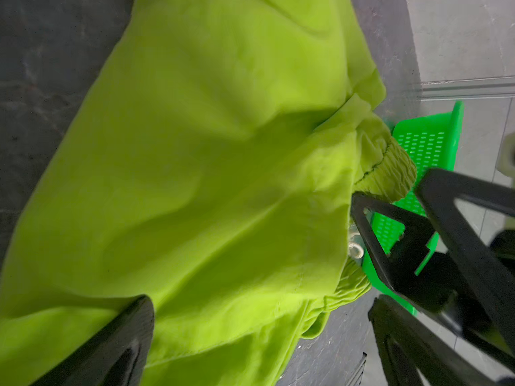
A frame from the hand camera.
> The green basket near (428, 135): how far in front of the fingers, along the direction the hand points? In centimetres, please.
About 31.7 centimeters along the axis.
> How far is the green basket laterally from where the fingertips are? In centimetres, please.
Something like 28.7 centimeters to the right.
